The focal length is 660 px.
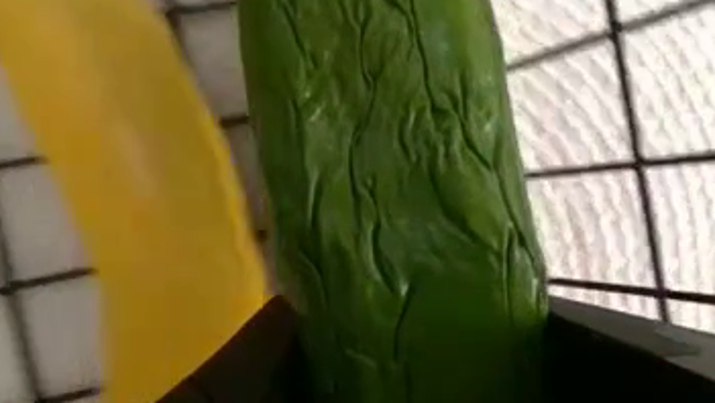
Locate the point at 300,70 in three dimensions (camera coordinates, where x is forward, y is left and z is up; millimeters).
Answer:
(81, 7, 16)

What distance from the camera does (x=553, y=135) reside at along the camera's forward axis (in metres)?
0.175

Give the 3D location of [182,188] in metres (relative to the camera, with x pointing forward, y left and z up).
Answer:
(0.148, 0.040, 0.003)

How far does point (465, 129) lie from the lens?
8.0 cm

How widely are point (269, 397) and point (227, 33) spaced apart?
0.109 m

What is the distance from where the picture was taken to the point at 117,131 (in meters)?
0.145

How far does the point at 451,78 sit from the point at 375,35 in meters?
0.011

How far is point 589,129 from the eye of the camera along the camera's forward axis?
17.7cm

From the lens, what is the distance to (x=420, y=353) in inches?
3.09

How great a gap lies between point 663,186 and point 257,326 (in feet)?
0.451

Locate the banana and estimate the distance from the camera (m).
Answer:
[84, 104], 0.144 m

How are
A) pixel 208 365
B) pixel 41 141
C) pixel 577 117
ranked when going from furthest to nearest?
1. pixel 577 117
2. pixel 41 141
3. pixel 208 365

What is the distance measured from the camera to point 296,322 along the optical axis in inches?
3.57

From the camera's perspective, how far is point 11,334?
0.496ft

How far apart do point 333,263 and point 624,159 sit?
0.127 meters

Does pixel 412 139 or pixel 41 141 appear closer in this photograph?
pixel 412 139

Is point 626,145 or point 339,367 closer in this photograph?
point 339,367

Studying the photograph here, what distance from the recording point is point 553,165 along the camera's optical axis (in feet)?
0.574
